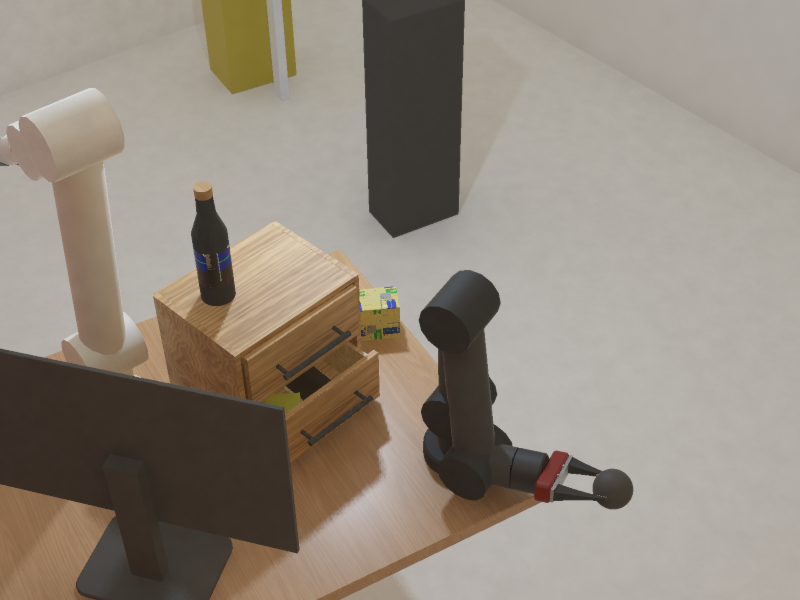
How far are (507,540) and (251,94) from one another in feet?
7.36

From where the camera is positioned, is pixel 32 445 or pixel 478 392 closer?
pixel 32 445

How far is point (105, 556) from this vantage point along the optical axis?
6.486 ft

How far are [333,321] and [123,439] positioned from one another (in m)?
0.48

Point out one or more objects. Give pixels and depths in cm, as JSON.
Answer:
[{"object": "monitor", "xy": [148, 472], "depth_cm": 179.4}, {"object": "bottle", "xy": [211, 249], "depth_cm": 196.6}]

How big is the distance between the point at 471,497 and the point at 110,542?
60.8 cm

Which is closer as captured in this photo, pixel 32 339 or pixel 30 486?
pixel 30 486

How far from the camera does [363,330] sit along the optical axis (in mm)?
2347

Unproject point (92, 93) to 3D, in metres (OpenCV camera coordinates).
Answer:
(-0.447, -0.300, 1.746)

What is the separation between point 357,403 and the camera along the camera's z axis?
7.189ft

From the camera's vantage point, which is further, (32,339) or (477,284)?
(32,339)

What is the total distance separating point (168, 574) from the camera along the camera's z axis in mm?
1950

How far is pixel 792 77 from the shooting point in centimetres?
401.0

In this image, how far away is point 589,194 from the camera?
408.7 cm

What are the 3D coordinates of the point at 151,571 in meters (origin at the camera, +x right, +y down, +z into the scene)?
(-0.399, 0.435, 1.927)

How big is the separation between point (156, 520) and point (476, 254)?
2.14 meters

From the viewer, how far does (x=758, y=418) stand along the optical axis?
3320mm

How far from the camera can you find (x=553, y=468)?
2.00 meters
